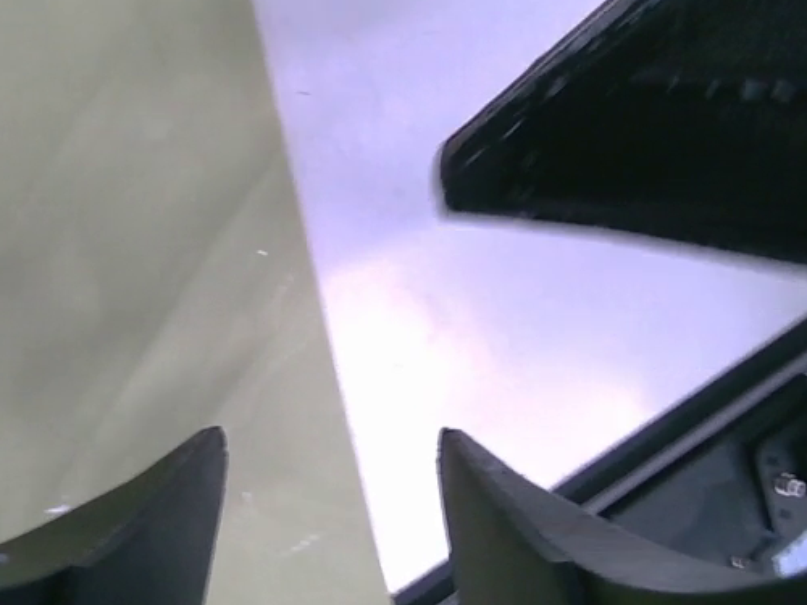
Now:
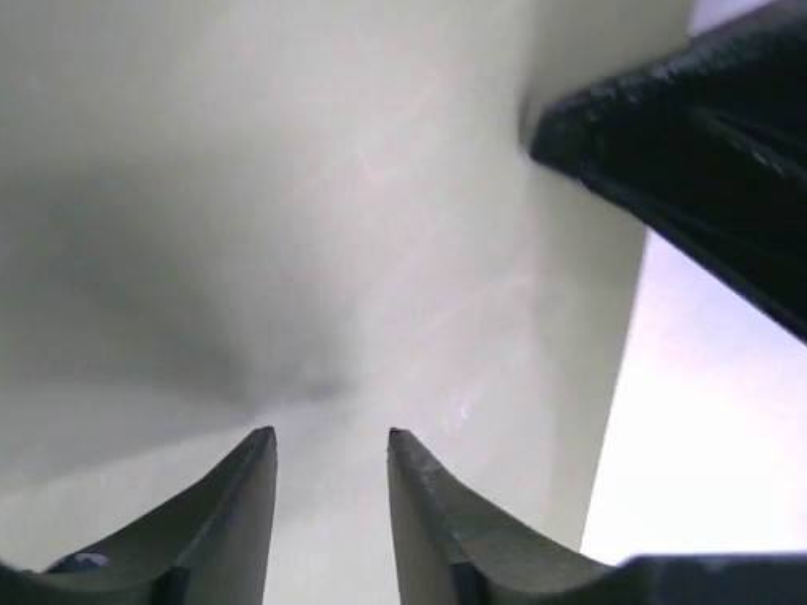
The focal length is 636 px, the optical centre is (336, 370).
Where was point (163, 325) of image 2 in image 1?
[30, 337]
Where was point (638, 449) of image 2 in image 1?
[418, 347]
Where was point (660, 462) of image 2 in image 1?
[445, 353]
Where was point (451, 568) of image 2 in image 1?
on the gripper
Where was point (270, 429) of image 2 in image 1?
on the gripper
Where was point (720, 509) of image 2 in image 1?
[529, 380]
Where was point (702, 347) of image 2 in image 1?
[426, 261]
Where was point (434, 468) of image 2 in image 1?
on the gripper
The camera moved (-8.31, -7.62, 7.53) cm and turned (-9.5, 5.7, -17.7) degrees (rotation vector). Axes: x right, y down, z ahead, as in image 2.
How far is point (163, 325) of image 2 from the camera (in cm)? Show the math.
Same point in image 1: (30, 337)
Lens distortion: small
Corrected for the turn = (30, 337) rotated by (9.5, -5.7, 17.7) degrees = (-20, 115)
Shift in y = 115 - 325 = -210 px
Pixels from centre = 115 - 370 = -255 px
Depth = (focal length · move down - pixels from centre · move ahead) / shift = (636 · (-7.62) - (-255) · 7.53) / (-210) = (-4846.32 - (-1920.15)) / (-210) = -2926.17 / (-210) = 13.9 cm
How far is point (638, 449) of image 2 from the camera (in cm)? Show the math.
Same point in image 1: (418, 347)
Lens distortion: small
Corrected for the turn = (418, 347) rotated by (9.5, -5.7, 17.7) degrees = (375, 259)
Shift in x = 375 - 638 = -263 px
Pixels from centre = 375 - 336 = 39 px
Depth = (focal length · move right - pixels from centre · move ahead) / shift = (636 · (-8.31) - 39 · 7.53) / (-263) = (-5285.16 - 293.67) / (-263) = -5578.83 / (-263) = 21.2 cm
